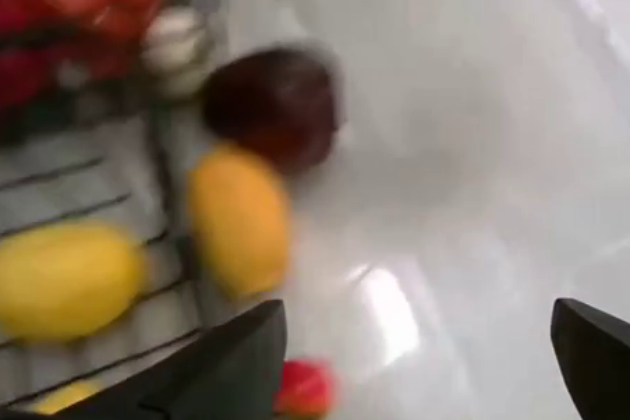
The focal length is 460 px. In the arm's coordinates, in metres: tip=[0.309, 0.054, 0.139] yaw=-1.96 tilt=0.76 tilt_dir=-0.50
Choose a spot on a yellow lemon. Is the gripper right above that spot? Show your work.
Yellow lemon: pixel (57, 282)
Going straight down, the gripper lands at: (368, 386)
Gap right in the image ≈ -0.142 m
Gap up in the image ≈ 0.035 m
Image right, in the arm's axes = (cos(yaw), sin(yaw)) = (cos(-1.96), sin(-1.96)) = (-0.379, -0.925)
Image up, in the arm's axes = (-sin(yaw), cos(yaw)) = (0.925, -0.379)
Move = gap right · image right + gap up · image up = -0.142 · (-0.379, -0.925) + 0.035 · (0.925, -0.379) = (0.086, 0.118) m
Target = tip + move = (0.309, 0.054) + (0.086, 0.118) = (0.395, 0.172) m
Length of the move = √(0.086² + 0.118²) = 0.146 m
Lined up (within 0.02 m)? 0.146 ≥ 0.02, so no
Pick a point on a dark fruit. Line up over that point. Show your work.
Dark fruit: pixel (268, 94)
Going straight down, the gripper lands at: (368, 386)
Gap right in the image ≈ -0.059 m
Gap up in the image ≈ 0.137 m
Image right, in the arm's axes = (cos(yaw), sin(yaw)) = (cos(-1.96), sin(-1.96)) = (-0.379, -0.925)
Image up, in the arm's axes = (-sin(yaw), cos(yaw)) = (0.925, -0.379)
Move = gap right · image right + gap up · image up = -0.059 · (-0.379, -0.925) + 0.137 · (0.925, -0.379) = (0.149, 0.003) m
Target = tip + move = (0.309, 0.054) + (0.149, 0.003) = (0.458, 0.057) m
Length of the move = √(0.149² + 0.003²) = 0.149 m
Lined up before the move (within 0.02 m)? 0.149 ≥ 0.02, so no
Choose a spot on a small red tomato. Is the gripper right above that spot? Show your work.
Small red tomato: pixel (305, 396)
Going straight down, the gripper lands at: (368, 386)
Gap right in the image ≈ -0.032 m
Gap up in the image ≈ -0.009 m
Image right, in the arm's axes = (cos(yaw), sin(yaw)) = (cos(-1.96), sin(-1.96)) = (-0.379, -0.925)
Image up, in the arm's axes = (-sin(yaw), cos(yaw)) = (0.925, -0.379)
Move = gap right · image right + gap up · image up = -0.032 · (-0.379, -0.925) + (-0.009) · (0.925, -0.379) = (0.004, 0.033) m
Target = tip + move = (0.309, 0.054) + (0.004, 0.033) = (0.313, 0.087) m
Length of the move = √(0.004² + 0.033²) = 0.033 m
Lined up (within 0.02 m)? 0.033 ≥ 0.02, so no
